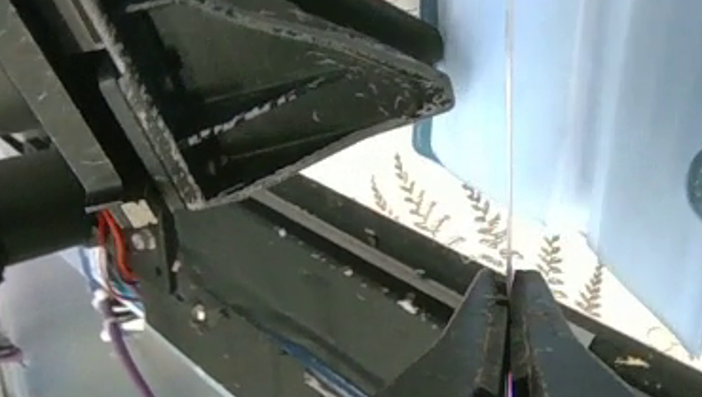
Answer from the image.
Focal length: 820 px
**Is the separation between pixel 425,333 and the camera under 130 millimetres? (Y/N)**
N

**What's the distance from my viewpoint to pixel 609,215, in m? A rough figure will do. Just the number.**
0.22

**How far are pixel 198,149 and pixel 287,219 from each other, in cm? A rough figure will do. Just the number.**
16

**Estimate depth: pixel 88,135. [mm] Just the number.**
224

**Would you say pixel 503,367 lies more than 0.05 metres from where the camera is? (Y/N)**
Y

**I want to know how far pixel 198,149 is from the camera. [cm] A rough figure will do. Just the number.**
24

